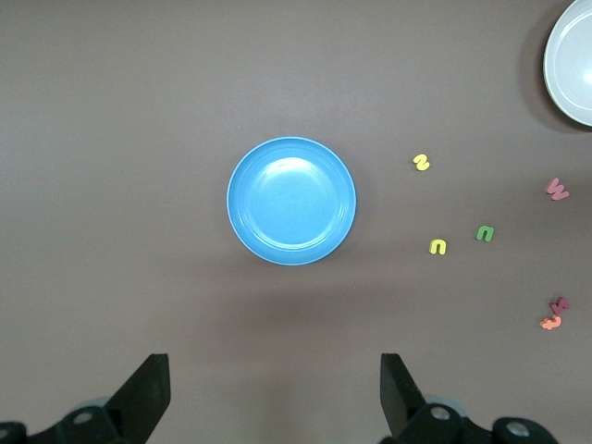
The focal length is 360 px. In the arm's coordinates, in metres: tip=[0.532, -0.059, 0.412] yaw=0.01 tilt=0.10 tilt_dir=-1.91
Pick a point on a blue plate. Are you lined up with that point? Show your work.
Blue plate: pixel (290, 198)
Where the gripper would land: (301, 218)
Error right in the image ≈ -0.016 m
Error up in the image ≈ 0.032 m
Image right, in the arm's axes = (cos(yaw), sin(yaw)) = (cos(0.01), sin(0.01)) = (1.000, 0.010)
Image up, in the arm's axes = (-sin(yaw), cos(yaw)) = (-0.010, 1.000)
Move = error right × image right + error up × image up = -0.016 × (1.000, 0.010) + 0.032 × (-0.010, 1.000) = (-0.016, 0.032) m
Target = tip + move = (0.532, -0.059) + (-0.016, 0.032) = (0.516, -0.027) m
Distance to move = √((-0.016)² + 0.032²) = 0.036 m
Lined up (within 0.02 m)? 0.036 ≥ 0.02, so no
